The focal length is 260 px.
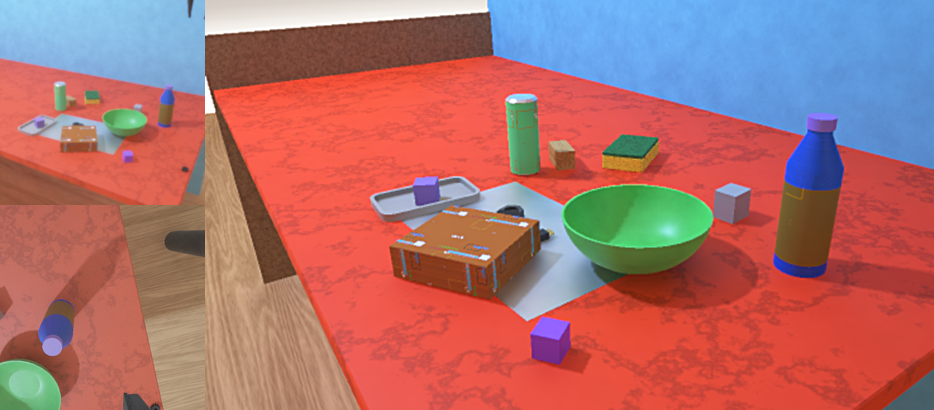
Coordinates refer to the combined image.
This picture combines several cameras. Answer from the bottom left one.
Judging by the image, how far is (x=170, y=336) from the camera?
135.6 cm

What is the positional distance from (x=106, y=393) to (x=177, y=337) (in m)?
0.813

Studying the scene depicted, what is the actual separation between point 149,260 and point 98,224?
75.1 centimetres

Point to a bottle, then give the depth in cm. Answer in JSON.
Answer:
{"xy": [57, 327], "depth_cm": 42.7}

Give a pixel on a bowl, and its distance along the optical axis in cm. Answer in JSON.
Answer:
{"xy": [20, 386], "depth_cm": 61.0}

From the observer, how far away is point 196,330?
1358 mm

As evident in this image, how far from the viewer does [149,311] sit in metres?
1.312

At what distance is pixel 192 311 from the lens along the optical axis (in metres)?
1.329

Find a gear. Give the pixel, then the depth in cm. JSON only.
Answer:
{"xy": [155, 406], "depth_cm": 64.4}

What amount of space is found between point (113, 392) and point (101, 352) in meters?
0.109

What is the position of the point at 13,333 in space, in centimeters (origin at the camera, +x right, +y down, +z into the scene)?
(-19.9, 5.8, 57.9)

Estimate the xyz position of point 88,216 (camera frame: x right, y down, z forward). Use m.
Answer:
(-0.028, -0.180, 0.525)

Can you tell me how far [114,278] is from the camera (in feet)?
1.847

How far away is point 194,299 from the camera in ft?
4.306

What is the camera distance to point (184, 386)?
1.440 meters

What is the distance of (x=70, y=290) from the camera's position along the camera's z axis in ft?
1.845
